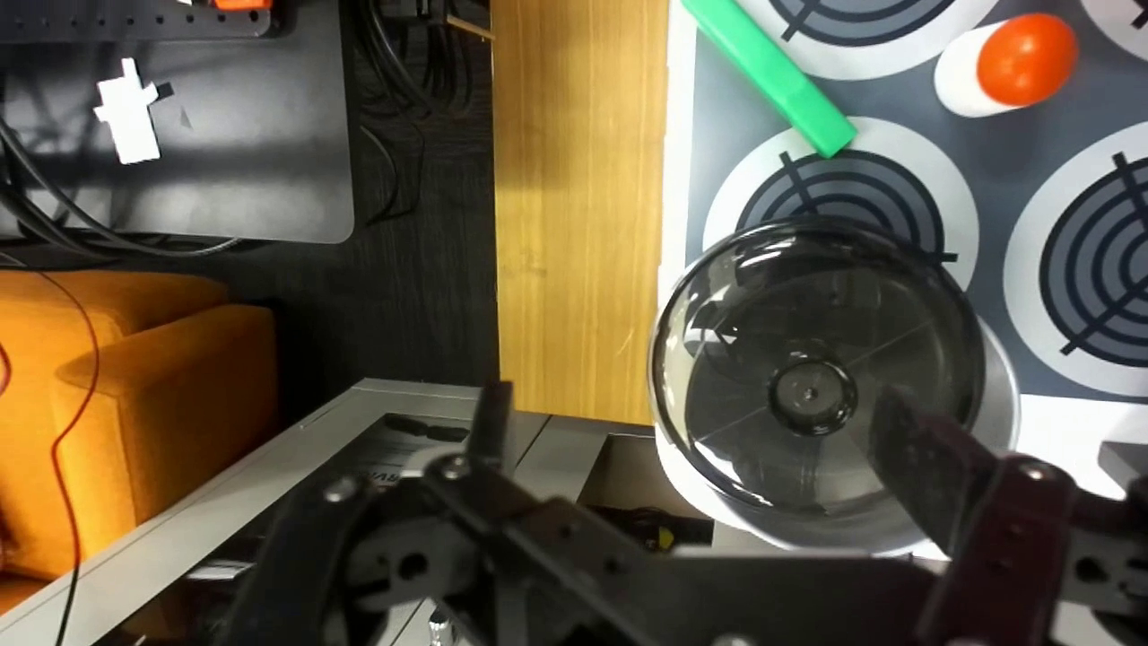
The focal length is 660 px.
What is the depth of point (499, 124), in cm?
84.3
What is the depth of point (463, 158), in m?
1.21
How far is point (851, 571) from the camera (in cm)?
9.3
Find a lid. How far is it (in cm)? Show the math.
Position in the image: (814, 315)
Edge pixels: (692, 465), (931, 258)
Size in the image = √((931 - 692)² + (465 - 258)²) = 316 px
Physical size ≈ 11.7 cm
Distance = focal length · physical size / size in the image = 660 · 11.7 / 316 = 24.4 cm
